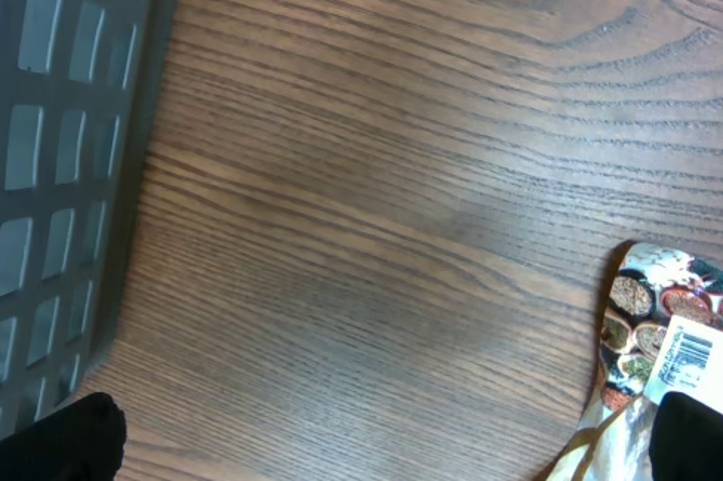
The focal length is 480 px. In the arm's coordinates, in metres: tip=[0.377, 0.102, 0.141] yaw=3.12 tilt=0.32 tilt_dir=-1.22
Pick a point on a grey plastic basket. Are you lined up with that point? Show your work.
Grey plastic basket: at (30, 56)
Going straight down, the gripper lands at: (412, 274)
Error right in the picture ≈ -0.112 m
Error up in the picture ≈ 0.084 m
Picture right, in the arm's axes = (cos(yaw), sin(yaw)) = (cos(3.12), sin(3.12)) = (-1.000, 0.022)
Picture up, in the arm's axes = (-sin(yaw), cos(yaw)) = (-0.022, -1.000)
Move = error right × picture right + error up × picture up = -0.112 × (-1.000, 0.022) + 0.084 × (-0.022, -1.000) = (0.110, -0.086) m
Goal = tip + move = (0.377, 0.102) + (0.110, -0.086) = (0.487, 0.016) m
Length of the move = √(0.110² + (-0.086)²) = 0.140 m
Lined up (within 0.02 m)? 0.140 ≥ 0.02, so no
